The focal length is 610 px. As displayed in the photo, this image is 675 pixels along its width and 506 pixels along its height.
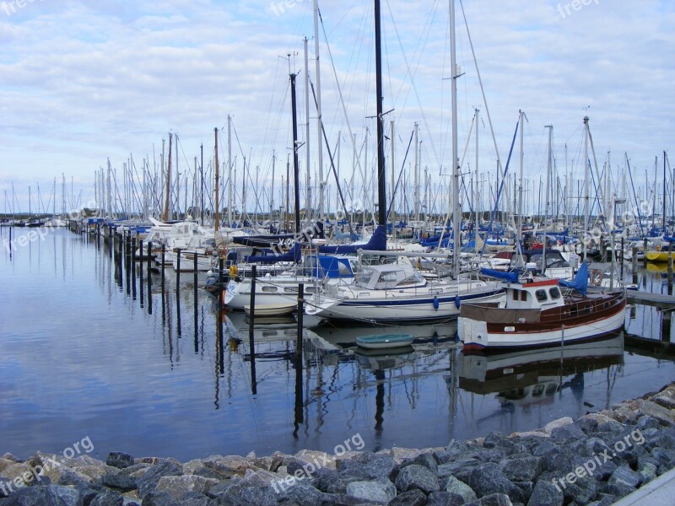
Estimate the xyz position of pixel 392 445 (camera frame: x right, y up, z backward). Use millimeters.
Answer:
(1181, -4120, -13031)

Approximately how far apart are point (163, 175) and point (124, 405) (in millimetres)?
63837

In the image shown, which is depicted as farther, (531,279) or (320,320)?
(320,320)

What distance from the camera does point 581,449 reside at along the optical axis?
394 inches

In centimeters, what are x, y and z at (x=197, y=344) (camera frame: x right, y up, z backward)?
(-521, -341, -2273)

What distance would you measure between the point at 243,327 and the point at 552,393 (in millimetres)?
13556

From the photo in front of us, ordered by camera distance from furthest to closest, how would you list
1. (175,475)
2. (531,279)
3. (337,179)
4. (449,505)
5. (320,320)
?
(337,179) → (320,320) → (531,279) → (175,475) → (449,505)

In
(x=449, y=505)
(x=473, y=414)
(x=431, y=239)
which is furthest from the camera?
(x=431, y=239)

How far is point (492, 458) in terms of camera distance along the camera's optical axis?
10.2m

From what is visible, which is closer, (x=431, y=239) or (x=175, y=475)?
(x=175, y=475)

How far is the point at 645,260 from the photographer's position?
54719 mm

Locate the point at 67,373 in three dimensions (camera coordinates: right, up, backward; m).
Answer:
(-8.20, -3.65, -18.50)

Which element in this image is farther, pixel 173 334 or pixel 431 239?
pixel 431 239

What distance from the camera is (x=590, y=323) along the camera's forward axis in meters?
22.2

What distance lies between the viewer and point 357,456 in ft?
37.2

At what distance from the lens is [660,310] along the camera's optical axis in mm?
29078

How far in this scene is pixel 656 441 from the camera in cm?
1018

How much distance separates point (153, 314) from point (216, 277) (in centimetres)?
708

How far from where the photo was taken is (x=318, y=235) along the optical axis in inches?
1178

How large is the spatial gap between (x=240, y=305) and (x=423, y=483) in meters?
20.6

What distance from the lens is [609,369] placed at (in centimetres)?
1942

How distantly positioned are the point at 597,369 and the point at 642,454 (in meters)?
10.3

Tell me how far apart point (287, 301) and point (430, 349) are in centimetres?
811
